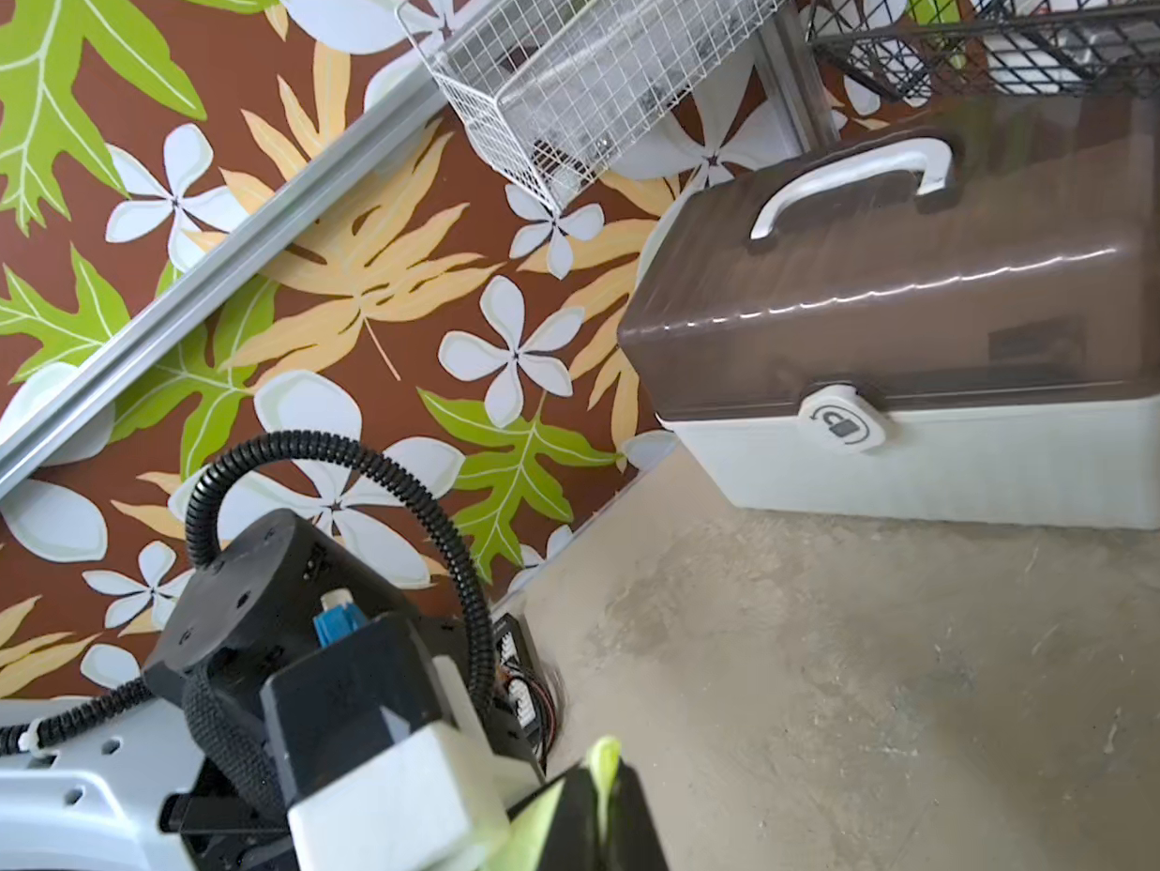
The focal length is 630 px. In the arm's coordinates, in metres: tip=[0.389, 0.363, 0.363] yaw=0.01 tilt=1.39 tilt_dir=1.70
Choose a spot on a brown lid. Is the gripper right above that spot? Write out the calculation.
Brown lid: pixel (1006, 285)
Where the gripper would land: below the picture
Offset right in the picture ≈ 0.149 m
Offset up in the picture ≈ 0.243 m
Picture right, in the arm's axes = (cos(yaw), sin(yaw)) = (cos(0.01), sin(0.01)) = (1.000, 0.010)
Picture up, in the arm's axes = (-sin(yaw), cos(yaw)) = (-0.010, 1.000)
Move = offset right × picture right + offset up × picture up = 0.149 × (1.000, 0.010) + 0.243 × (-0.010, 1.000) = (0.147, 0.244) m
Goal = tip + move = (0.389, 0.363) + (0.147, 0.244) = (0.536, 0.607) m
Distance to move = √(0.147² + 0.244²) = 0.285 m
Lined up (within 0.02 m)? 0.285 ≥ 0.02, so no
